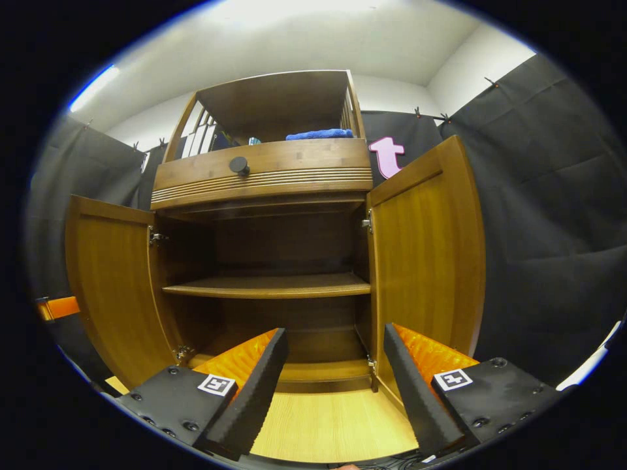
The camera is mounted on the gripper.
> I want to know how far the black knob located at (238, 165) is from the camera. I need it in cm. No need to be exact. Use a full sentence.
The range from the camera to the black knob located at (238, 165) is 38 cm.
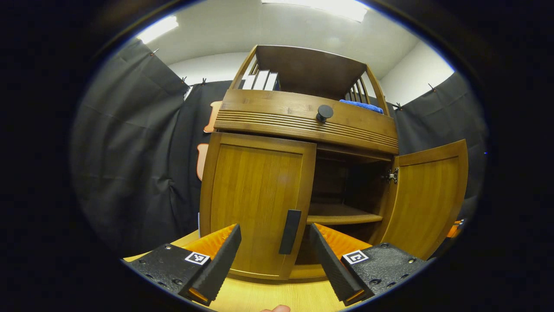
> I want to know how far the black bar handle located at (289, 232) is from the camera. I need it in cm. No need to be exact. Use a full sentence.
The range from the camera to the black bar handle located at (289, 232) is 27 cm.
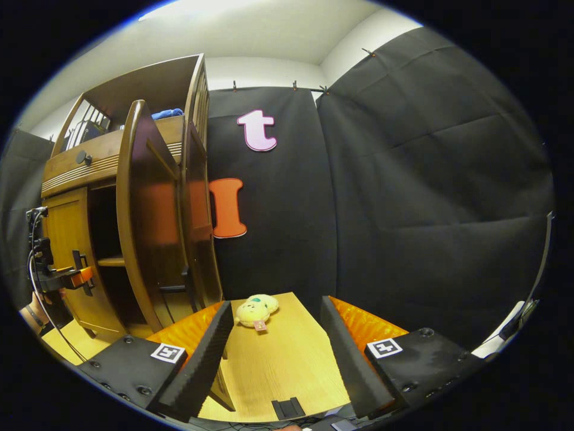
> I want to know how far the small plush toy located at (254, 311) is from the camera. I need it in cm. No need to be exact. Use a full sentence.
The range from the camera to the small plush toy located at (254, 311) is 64 cm.
